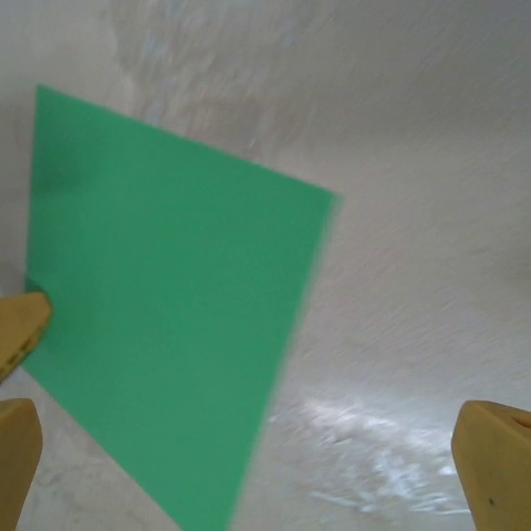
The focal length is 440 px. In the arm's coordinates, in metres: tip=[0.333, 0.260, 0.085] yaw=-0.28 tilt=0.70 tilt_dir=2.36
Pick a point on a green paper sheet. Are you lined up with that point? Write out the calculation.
Green paper sheet: pixel (173, 248)
Where the gripper would land, going straight down: (371, 334)
Offset right in the image ≈ -0.096 m
Offset up in the image ≈ 0.025 m
Image right, in the arm's axes = (cos(yaw), sin(yaw)) = (cos(-0.28), sin(-0.28)) = (0.961, -0.276)
Image up, in the arm's axes = (-sin(yaw), cos(yaw)) = (0.276, 0.961)
Move = offset right × image right + offset up × image up = -0.096 × (0.961, -0.276) + 0.025 × (0.276, 0.961) = (-0.085, 0.051) m
Target = tip + move = (0.333, 0.260) + (-0.085, 0.051) = (0.248, 0.311) m
Length of the move = √((-0.085)² + 0.051²) = 0.099 m
Lined up (within 0.02 m)? 0.099 ≥ 0.02, so no
